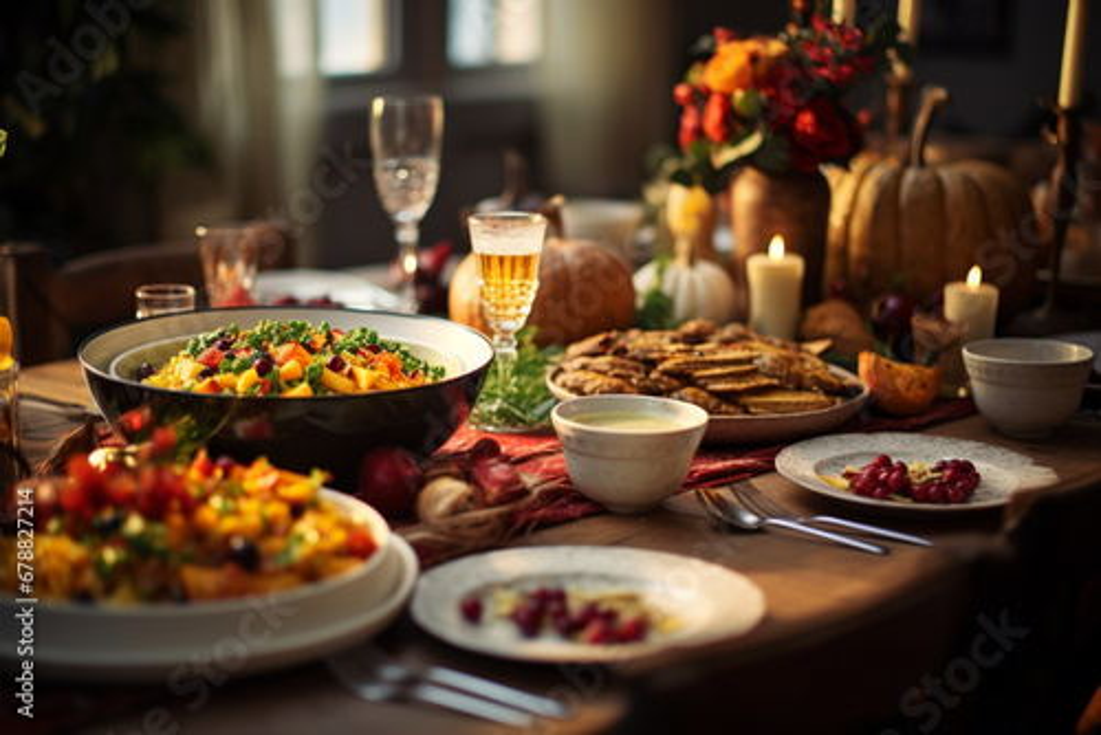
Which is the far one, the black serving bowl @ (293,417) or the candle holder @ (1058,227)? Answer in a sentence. Of the black serving bowl @ (293,417) and the candle holder @ (1058,227), the one sitting further away is the candle holder.
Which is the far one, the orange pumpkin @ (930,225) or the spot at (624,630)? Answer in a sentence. Of the orange pumpkin @ (930,225) and the spot at (624,630), the one sitting further away is the orange pumpkin @ (930,225).
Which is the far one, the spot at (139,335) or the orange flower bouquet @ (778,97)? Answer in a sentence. Of the spot at (139,335) and the orange flower bouquet @ (778,97), the one sitting further away is the orange flower bouquet @ (778,97).
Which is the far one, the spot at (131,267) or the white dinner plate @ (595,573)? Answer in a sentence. Of the spot at (131,267) and the white dinner plate @ (595,573), the one sitting further away is the spot at (131,267).
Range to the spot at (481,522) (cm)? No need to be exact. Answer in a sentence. The depth of the spot at (481,522) is 146 centimeters.
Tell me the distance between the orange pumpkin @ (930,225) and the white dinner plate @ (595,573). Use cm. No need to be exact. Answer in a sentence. distance from the orange pumpkin @ (930,225) to the white dinner plate @ (595,573) is roughly 84 centimeters
